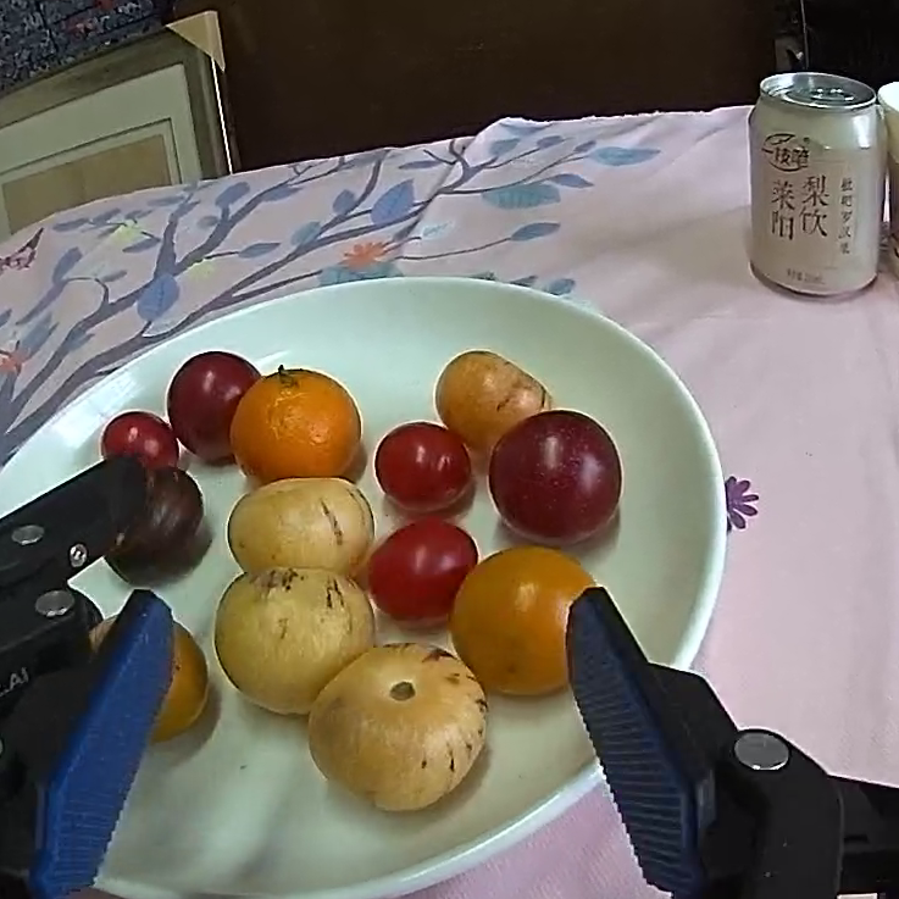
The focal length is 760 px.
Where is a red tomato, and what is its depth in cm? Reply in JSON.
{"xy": [423, 570], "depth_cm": 19.6}
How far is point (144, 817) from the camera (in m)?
0.175
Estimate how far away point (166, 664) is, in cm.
11.3
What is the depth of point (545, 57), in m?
0.958
